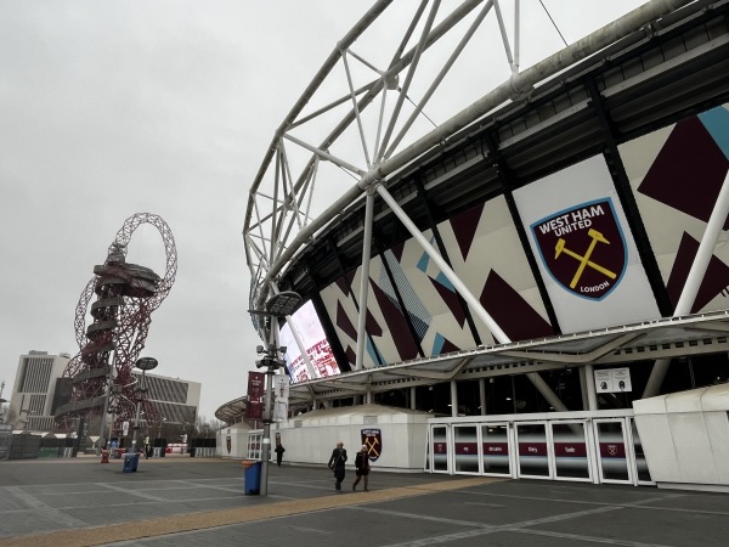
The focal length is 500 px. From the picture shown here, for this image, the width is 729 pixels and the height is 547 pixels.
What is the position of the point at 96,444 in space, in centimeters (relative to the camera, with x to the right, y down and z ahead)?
(-3589, 2287, 6675)

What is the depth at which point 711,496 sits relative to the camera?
1416 centimetres

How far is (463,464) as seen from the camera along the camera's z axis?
75.3 feet

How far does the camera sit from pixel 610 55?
57.2ft

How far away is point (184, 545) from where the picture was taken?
28.1 ft

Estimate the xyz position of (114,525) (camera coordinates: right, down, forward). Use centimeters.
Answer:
(-523, 528, 1043)

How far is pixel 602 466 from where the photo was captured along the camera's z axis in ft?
60.5

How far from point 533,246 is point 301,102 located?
1900 cm

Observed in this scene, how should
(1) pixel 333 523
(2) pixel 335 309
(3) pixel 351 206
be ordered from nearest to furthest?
(1) pixel 333 523 → (3) pixel 351 206 → (2) pixel 335 309

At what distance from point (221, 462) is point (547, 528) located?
109 feet

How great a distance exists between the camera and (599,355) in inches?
739

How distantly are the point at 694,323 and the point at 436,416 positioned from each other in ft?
46.8

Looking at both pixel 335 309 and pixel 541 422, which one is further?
pixel 335 309

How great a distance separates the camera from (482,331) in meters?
24.5

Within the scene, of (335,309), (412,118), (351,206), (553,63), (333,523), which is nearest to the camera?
(333,523)

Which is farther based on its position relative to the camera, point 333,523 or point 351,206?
point 351,206

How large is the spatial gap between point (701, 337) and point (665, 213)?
448cm

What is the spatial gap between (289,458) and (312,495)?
1888 cm

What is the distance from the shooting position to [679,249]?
1786 centimetres

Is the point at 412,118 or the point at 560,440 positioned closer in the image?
the point at 560,440

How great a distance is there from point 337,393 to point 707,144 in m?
25.8

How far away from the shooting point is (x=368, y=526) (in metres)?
10.1

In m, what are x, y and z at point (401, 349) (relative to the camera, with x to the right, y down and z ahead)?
(2.22, 4.55, 29.88)
